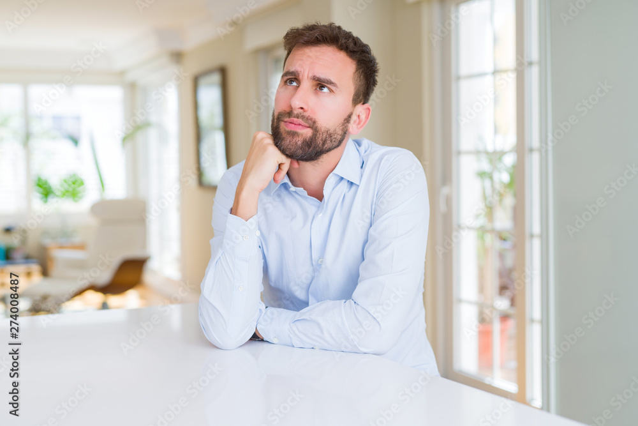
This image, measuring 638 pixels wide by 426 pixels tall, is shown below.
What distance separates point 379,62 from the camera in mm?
3324

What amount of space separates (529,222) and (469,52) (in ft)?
3.22

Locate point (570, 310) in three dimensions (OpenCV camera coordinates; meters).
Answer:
(0.91, 0.36, 2.07)

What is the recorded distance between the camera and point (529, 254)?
266 cm

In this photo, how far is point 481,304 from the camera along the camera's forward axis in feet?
9.85

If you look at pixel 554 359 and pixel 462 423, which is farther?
pixel 554 359

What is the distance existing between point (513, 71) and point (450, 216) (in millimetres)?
815

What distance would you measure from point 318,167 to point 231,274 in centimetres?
41

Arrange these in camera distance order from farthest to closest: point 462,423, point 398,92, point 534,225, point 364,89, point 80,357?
point 398,92
point 534,225
point 364,89
point 80,357
point 462,423

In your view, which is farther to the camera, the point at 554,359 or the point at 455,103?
the point at 455,103

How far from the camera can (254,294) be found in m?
1.26

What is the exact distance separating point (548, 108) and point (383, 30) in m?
1.50

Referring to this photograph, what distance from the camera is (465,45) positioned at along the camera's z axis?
118 inches

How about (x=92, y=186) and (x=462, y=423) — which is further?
(x=92, y=186)

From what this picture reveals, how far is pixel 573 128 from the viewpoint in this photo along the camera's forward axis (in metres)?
2.02

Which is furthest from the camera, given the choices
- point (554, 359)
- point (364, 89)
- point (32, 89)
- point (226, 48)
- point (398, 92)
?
point (32, 89)

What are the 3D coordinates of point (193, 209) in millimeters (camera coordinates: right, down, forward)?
(-1277, -39, 5789)

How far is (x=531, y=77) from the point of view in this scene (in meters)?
2.62

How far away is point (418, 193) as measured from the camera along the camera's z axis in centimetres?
138

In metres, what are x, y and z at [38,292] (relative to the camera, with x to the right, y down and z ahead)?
(-2.28, 0.65, 4.62)

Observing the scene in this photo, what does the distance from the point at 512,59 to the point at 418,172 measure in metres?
1.75

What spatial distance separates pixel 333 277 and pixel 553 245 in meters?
1.11

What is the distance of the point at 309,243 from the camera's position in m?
1.43
